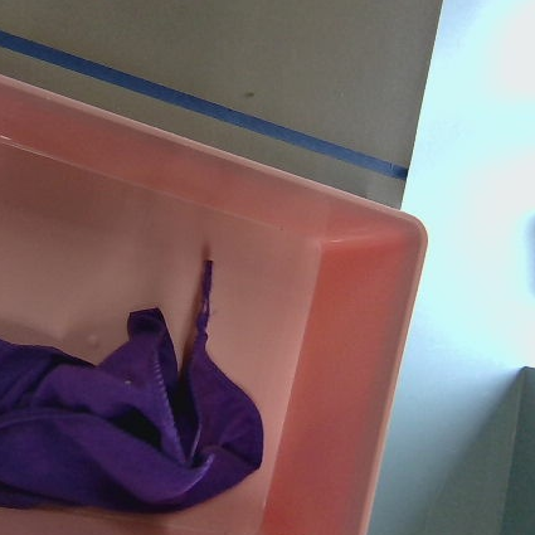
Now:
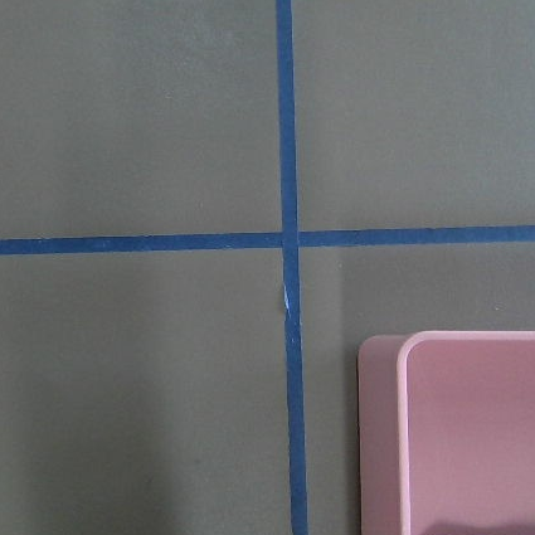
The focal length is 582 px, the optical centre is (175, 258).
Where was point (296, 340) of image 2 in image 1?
out of view
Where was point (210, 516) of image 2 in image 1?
out of view
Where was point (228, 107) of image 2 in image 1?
out of view
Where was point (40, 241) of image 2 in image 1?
out of view
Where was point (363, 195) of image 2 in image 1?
out of view
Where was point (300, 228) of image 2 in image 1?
out of view
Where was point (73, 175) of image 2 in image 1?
out of view
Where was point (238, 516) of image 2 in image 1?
out of view
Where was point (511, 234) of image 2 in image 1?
[79, 68]
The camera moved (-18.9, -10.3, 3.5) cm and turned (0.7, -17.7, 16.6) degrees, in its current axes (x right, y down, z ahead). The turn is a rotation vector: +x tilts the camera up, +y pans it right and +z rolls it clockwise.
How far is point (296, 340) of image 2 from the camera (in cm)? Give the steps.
Match in image 1: out of view, so can't triangulate
Depth ~ 37.1 cm
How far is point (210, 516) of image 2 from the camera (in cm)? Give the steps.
Match in image 1: out of view, so can't triangulate
Depth ~ 36.7 cm
